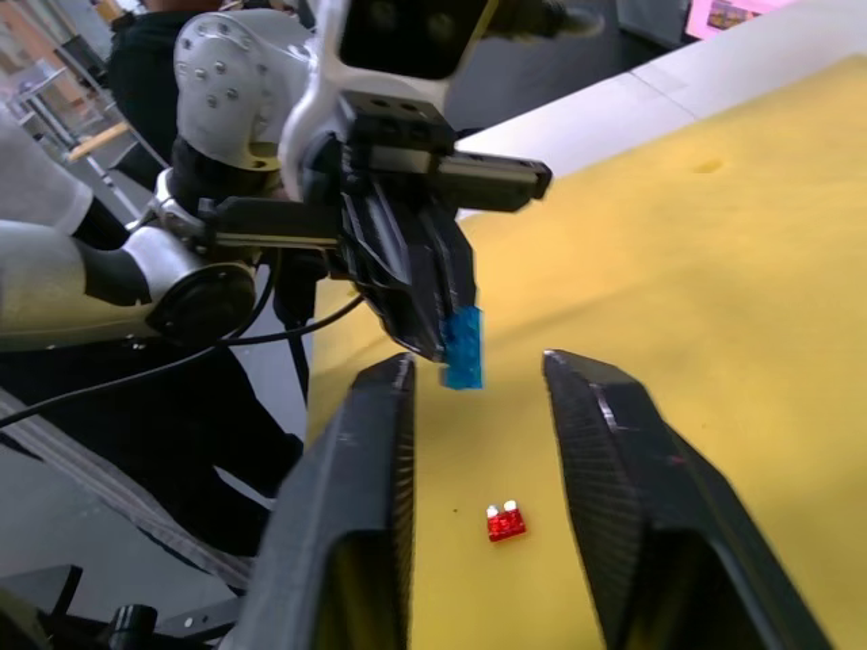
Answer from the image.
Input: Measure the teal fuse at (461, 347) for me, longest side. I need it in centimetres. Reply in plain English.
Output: Taking its longest dimension, the teal fuse at (461, 347) measures about 2.0 cm.
